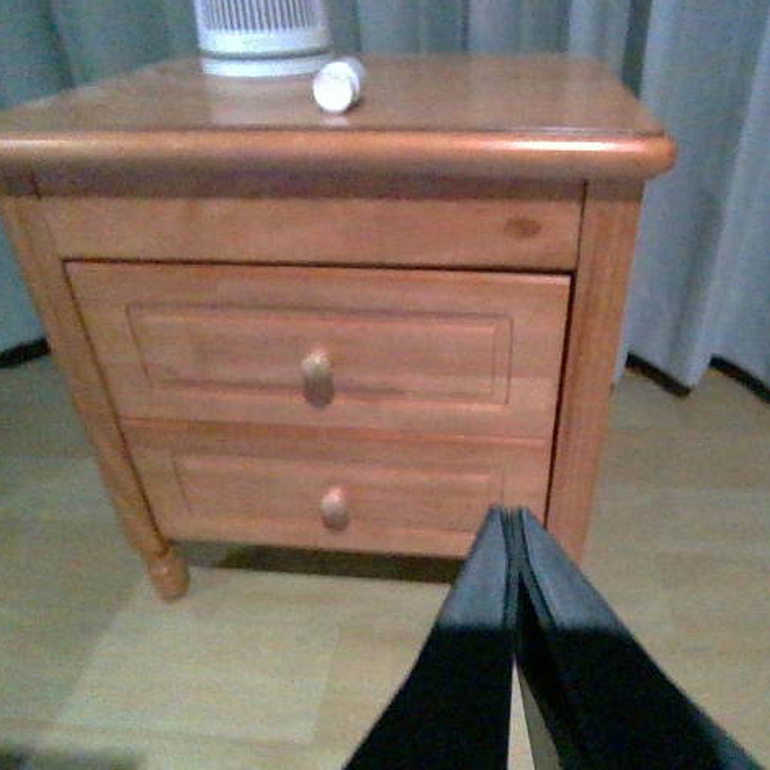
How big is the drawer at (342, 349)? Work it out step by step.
True span ≈ 38.3 cm
Edge pixels: (93, 342), (562, 357)
Span in pixels = √((562 - 93)² + (357 - 342)²) = 469 px
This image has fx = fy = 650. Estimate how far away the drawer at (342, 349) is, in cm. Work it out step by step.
Depth = focal length × true span / span in pixels = 650 × 38.3 / 469 = 53.1 cm
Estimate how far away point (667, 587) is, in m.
0.751
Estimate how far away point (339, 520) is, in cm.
61.1
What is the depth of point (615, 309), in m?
0.475
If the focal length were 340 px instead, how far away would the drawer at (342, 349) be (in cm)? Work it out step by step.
Depth = focal length × true span / span in pixels = 340 × 38.3 / 469 = 27.8 cm
